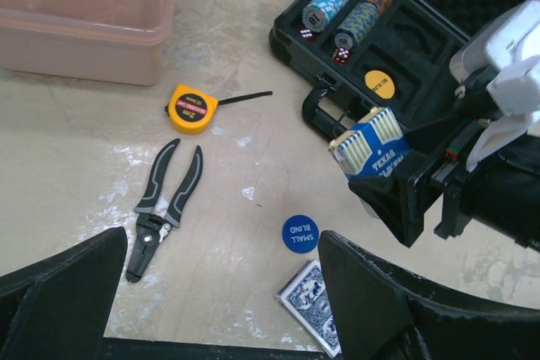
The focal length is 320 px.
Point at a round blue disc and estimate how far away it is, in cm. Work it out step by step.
Location: (301, 235)
Edge pixels: (300, 214), (300, 253)
Span in pixels = 253 − 214 = 39 px
Real span ≈ 4.8 cm
Distance from the camera = focal length × real span ÷ span in pixels = 320 × 4.8 ÷ 39 = 39.4 cm
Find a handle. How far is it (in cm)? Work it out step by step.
Location: (193, 176)
Edge pixels: (170, 224), (201, 151)
Span in pixels = √((201 − 170)² + (224 − 151)²) = 79 px
Real span ≈ 9.7 cm
Distance from the camera = focal length × real span ÷ span in pixels = 320 × 9.7 ÷ 79 = 39.3 cm
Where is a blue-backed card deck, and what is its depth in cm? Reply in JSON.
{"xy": [303, 298], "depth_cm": 37.5}
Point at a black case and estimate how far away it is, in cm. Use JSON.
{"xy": [413, 40], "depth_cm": 50.4}
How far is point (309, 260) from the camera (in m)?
0.403
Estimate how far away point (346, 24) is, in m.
0.436
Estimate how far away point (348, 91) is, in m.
0.432
